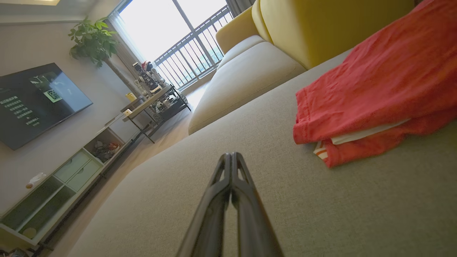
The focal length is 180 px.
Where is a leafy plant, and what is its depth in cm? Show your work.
Position in the image: (91, 39)
Opposite edges: (92, 22), (93, 63)
Span in pixels = √((93 - 92)² + (63 - 22)²) = 41 px
Physical span ≈ 63.7 cm
Depth = focal length × physical span / span in pixels = 180 × 63.7 / 41 = 279.7 cm
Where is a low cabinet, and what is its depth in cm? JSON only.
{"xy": [61, 178], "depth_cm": 177.3}
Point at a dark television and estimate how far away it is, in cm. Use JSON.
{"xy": [36, 104], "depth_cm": 205.2}
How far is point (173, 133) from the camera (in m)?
2.191
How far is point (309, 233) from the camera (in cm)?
17.4
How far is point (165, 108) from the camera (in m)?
3.136
